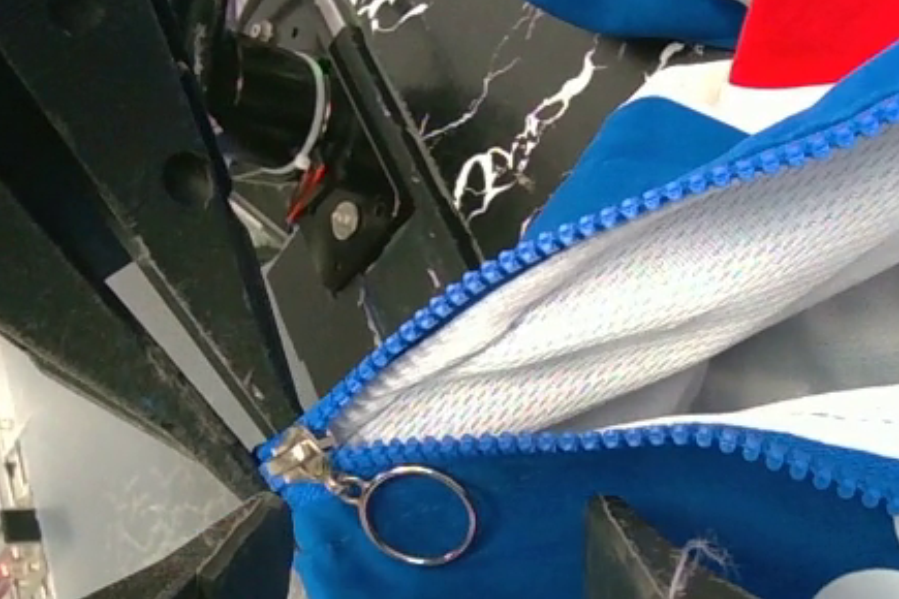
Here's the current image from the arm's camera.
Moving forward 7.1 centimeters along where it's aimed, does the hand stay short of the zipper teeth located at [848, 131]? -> Nope.
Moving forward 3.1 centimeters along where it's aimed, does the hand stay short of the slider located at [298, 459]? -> Nope.
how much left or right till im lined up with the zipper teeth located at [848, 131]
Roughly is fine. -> 6 centimeters right.
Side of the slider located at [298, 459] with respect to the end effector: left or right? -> Left.
